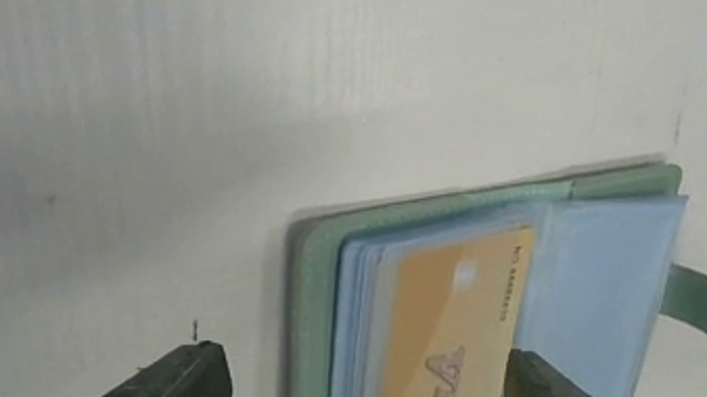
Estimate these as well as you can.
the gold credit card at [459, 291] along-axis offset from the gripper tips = 2.3 in.
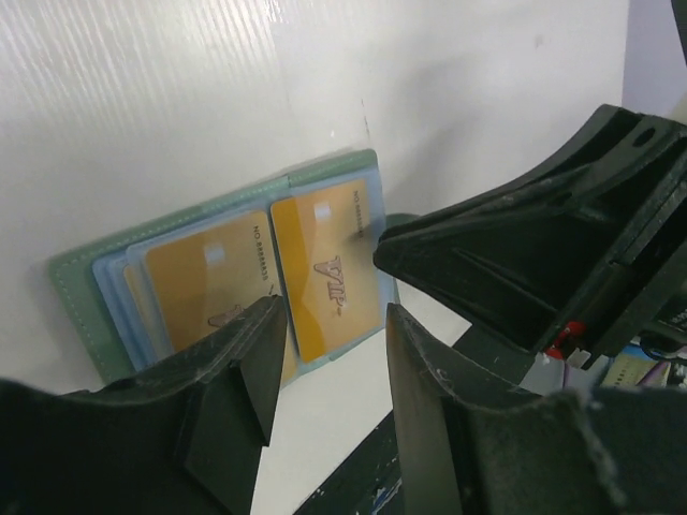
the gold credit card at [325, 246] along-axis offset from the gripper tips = 2.4 in.
